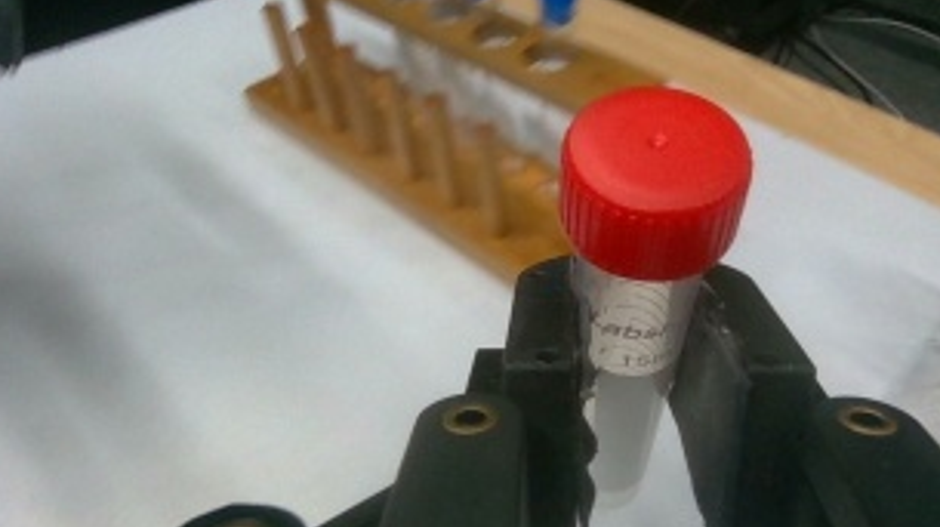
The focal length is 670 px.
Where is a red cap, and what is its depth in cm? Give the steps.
Location: (658, 149)
Edges: (656, 87), (656, 278)
Size in pixels = 278 − 87 = 191 px
Actual size ≈ 1.9 cm
Depth = focal length × actual size / size in pixels = 670 × 1.9 / 191 = 6.7 cm
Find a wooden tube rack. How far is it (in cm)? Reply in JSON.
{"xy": [439, 164], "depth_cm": 29.3}
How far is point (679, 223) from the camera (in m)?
0.06
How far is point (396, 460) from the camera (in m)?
0.24
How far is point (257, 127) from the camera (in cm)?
38.0
